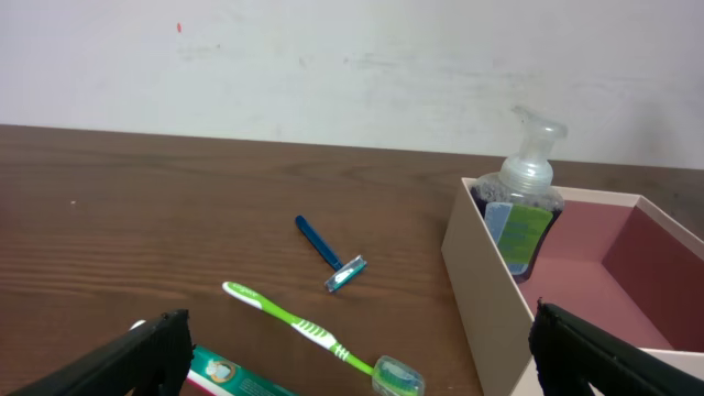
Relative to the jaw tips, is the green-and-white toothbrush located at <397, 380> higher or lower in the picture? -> Lower.
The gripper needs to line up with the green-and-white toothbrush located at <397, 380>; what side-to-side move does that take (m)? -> Right by 0.029 meters.
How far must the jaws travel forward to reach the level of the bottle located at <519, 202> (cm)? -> 20.2 centimeters.
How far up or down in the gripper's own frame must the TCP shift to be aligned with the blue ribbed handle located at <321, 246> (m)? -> Down by 0.134 meters.
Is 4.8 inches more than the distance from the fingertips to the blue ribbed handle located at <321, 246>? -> No.
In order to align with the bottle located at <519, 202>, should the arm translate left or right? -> Right.
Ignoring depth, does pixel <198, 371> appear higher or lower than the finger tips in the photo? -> Lower.
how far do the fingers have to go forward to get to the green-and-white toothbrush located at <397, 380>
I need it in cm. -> 9.1 centimeters.
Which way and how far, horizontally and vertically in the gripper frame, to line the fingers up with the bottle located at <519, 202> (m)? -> Right by 0.141 meters; down by 0.065 meters.
